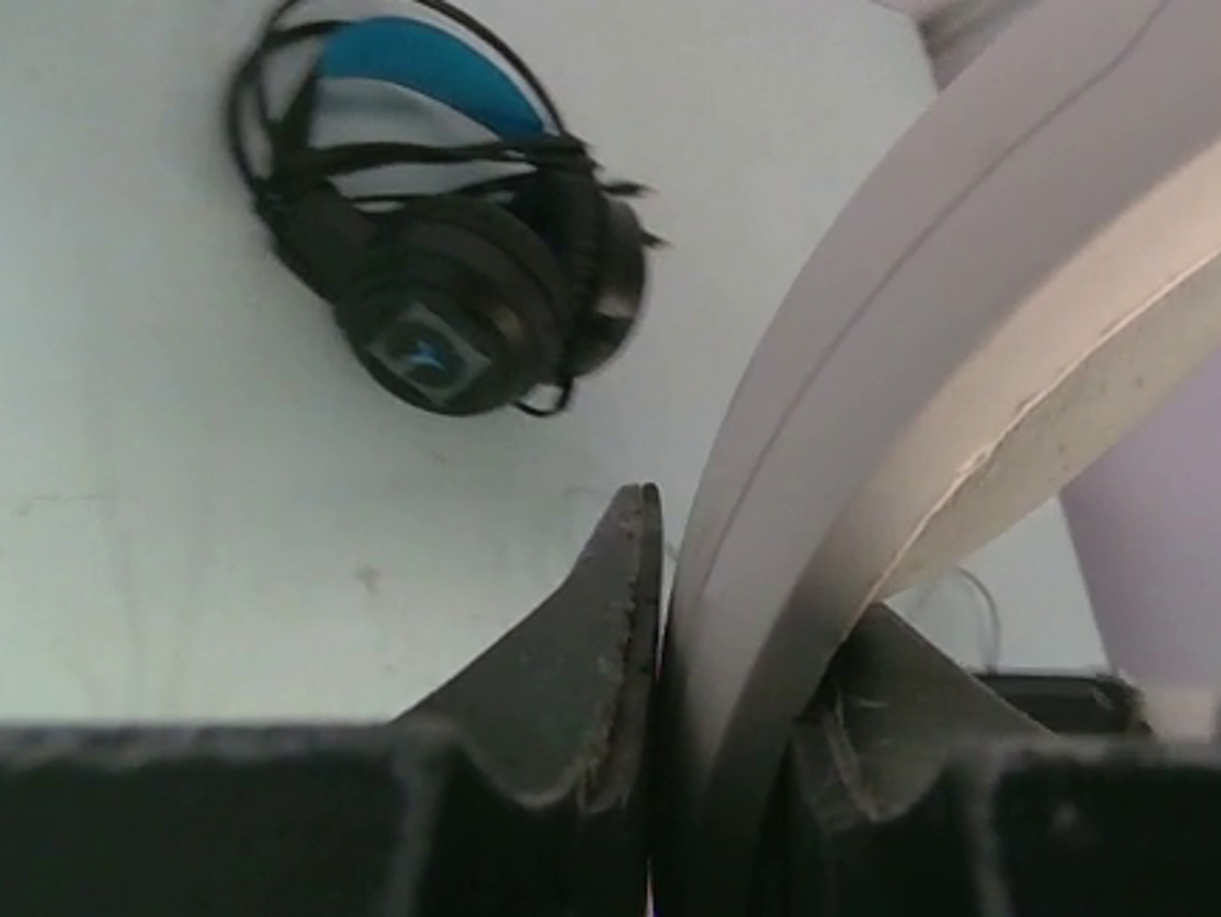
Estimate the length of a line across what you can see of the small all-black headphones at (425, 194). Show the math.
True span ≈ 21.8 cm
Opposite edges: (268, 19), (587, 374)
Span in pixels = √((587 − 268)² + (374 − 19)²) = 477 px
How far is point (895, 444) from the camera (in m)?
0.080
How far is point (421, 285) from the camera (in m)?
0.506
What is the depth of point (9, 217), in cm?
47.3
